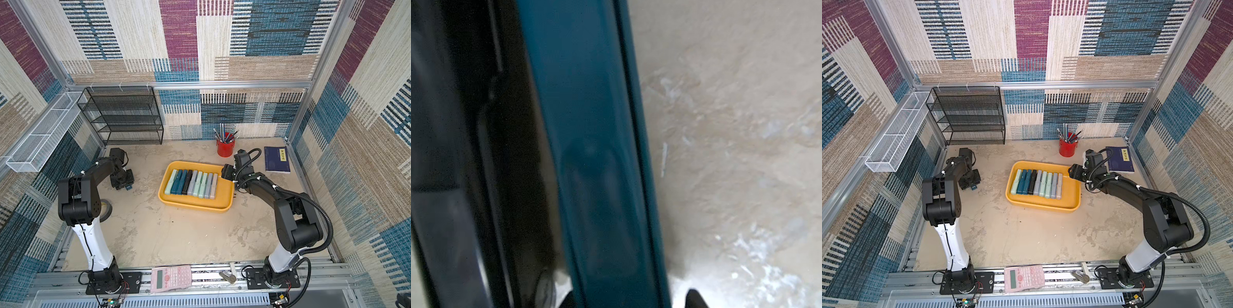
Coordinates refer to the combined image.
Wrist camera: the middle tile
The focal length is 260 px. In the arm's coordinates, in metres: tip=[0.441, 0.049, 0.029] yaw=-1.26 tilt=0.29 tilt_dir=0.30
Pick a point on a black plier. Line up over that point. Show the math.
Black plier: pixel (446, 168)
Spot straight below the gripper: (639, 283)
Error right in the image: about -0.046 m
Error up in the image: about 0.053 m
Image right, in the arm's axes = (cos(yaw), sin(yaw)) = (cos(-1.26), sin(-1.26)) = (0.306, -0.952)
Image up, in the arm's axes = (-sin(yaw), cos(yaw)) = (0.952, 0.306)
Move = error right * image right + error up * image up = -0.046 * (0.306, -0.952) + 0.053 * (0.952, 0.306) = (0.036, 0.060) m
New position = tip + move = (0.441, 0.049) + (0.036, 0.060) = (0.477, 0.109) m
Length of the move = sqrt(0.036^2 + 0.060^2) = 0.070 m
Lined up before moving (within 0.02 m)? 0.070 >= 0.02, so no
